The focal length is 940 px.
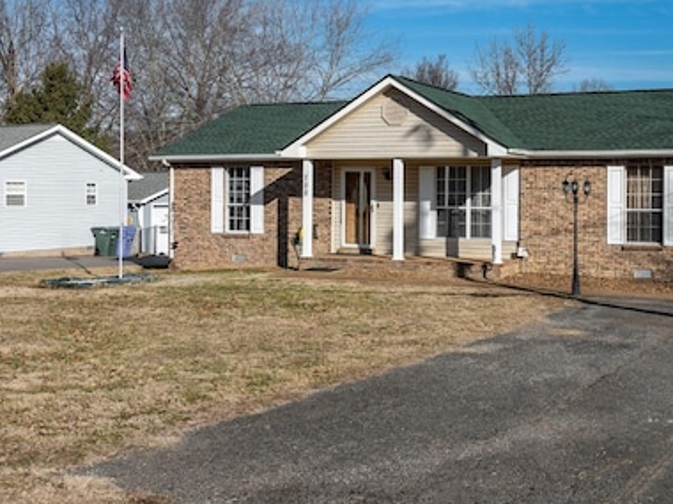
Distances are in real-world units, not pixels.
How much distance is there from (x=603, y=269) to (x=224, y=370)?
39.4 feet

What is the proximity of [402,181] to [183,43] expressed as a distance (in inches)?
1109

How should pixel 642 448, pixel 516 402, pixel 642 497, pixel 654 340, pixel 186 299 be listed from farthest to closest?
pixel 186 299, pixel 654 340, pixel 516 402, pixel 642 448, pixel 642 497

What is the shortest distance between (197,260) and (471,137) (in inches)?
336

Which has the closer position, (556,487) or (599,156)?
(556,487)

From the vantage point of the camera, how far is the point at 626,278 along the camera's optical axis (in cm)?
1979

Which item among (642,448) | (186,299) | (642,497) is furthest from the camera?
(186,299)

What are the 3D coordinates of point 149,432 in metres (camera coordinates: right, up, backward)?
(-1.47, -1.43, -7.73)

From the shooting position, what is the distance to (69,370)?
10340mm

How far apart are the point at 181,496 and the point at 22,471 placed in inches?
50.9

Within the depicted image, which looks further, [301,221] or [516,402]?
[301,221]

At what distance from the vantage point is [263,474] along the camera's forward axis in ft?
21.4

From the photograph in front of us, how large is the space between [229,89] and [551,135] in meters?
28.3

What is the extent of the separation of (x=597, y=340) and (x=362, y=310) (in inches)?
172

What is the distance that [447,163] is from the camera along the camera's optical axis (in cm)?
2203

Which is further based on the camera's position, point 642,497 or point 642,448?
point 642,448

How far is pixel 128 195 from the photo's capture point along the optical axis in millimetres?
36558

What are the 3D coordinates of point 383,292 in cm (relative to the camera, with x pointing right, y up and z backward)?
(91, -78, -1808)

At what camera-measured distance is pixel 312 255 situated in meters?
23.2

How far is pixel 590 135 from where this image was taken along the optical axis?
2063 centimetres

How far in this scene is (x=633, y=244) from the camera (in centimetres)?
1972

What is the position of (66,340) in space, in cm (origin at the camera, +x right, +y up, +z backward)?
(-343, -112, -1247)

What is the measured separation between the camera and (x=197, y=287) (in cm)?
1958
